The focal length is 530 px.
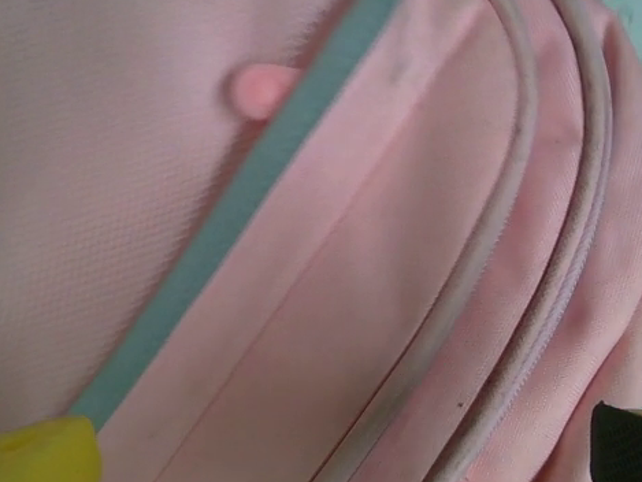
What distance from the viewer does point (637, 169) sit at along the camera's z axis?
0.140 m

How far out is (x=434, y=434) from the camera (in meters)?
0.128

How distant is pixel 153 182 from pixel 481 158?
7.9 centimetres

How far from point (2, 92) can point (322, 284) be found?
8.9 cm

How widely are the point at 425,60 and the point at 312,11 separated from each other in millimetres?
32

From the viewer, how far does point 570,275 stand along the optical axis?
12.7cm

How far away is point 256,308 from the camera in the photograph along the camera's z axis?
0.423ft

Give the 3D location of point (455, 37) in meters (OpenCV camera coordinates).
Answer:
(0.032, -0.049, 0.127)

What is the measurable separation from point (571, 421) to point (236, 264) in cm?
10.1

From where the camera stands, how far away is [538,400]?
139 mm

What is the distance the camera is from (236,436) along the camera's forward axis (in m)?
0.128

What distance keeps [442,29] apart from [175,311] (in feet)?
0.304

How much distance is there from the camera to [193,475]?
129 mm

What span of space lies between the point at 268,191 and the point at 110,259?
4.3cm

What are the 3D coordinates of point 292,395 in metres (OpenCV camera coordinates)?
(-0.007, 0.037, 0.128)

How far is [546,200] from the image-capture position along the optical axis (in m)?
0.132

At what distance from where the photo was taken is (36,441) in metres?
0.081

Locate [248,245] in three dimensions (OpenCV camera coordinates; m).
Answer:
(-0.017, 0.001, 0.127)
